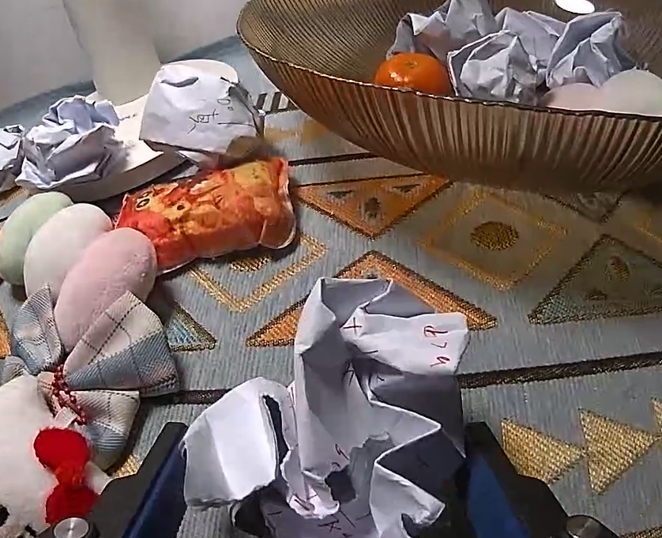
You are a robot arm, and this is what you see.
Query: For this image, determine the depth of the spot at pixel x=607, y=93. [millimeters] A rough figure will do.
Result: 191 millimetres
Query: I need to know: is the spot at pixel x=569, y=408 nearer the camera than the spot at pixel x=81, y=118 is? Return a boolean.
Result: True
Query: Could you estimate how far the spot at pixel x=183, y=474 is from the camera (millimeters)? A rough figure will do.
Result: 103 millimetres
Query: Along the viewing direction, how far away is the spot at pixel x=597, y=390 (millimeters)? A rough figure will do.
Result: 139 millimetres
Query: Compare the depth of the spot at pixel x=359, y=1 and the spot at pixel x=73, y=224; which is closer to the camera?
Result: The spot at pixel x=73, y=224
